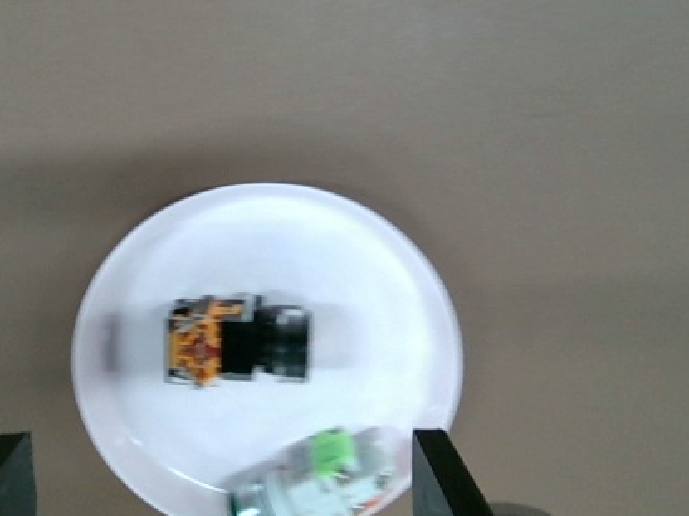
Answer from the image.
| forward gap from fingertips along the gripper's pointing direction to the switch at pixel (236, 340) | 5 inches |
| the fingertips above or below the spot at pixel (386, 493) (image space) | above |
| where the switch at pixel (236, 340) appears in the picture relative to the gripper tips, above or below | above |
